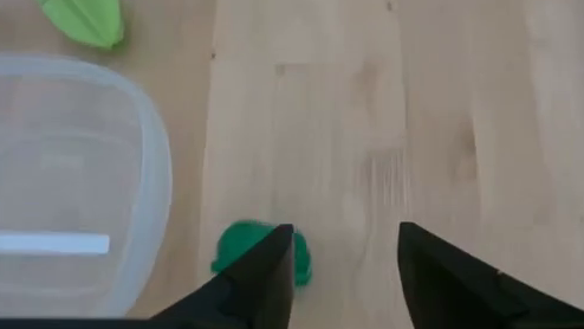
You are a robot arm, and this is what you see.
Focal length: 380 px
what depth is point 313,175 at
(Unit: millimeters) Reply in plain English.

In this image, the depth of point 313,175 is roughly 276mm.

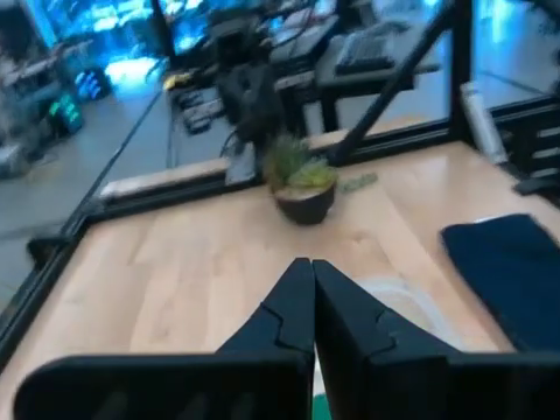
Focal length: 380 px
what depth is point 511,147 at
(Unit: millimeters) Reply in plain English.

In this image, the depth of point 511,147 is roughly 724mm.

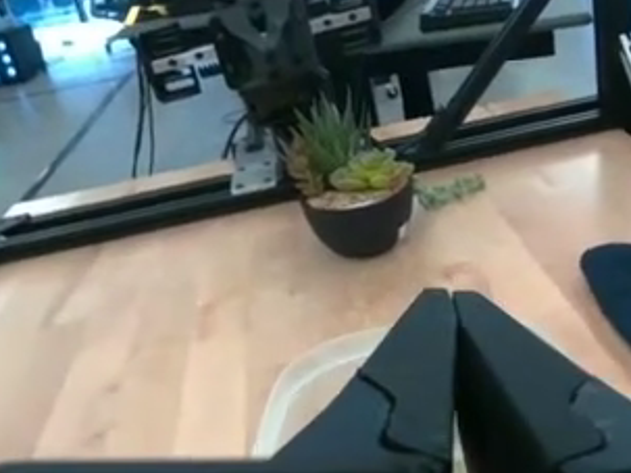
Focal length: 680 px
what depth is point 621,203 at
(Unit: millimeters) Reply in plain English.

In this image, the depth of point 621,203 is roughly 580mm.

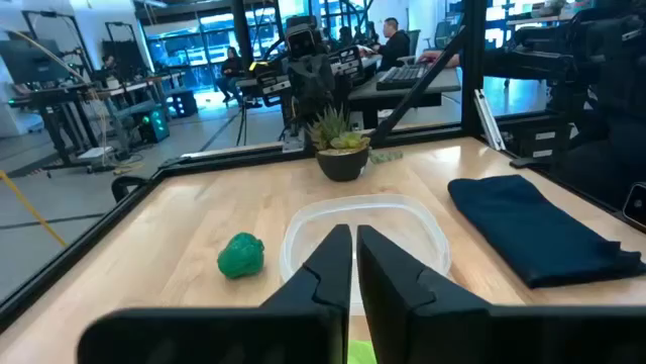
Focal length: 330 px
what depth is point 443,157 at
(Unit: millimeters) Reply in plain English.

In this image, the depth of point 443,157 is roughly 659mm.

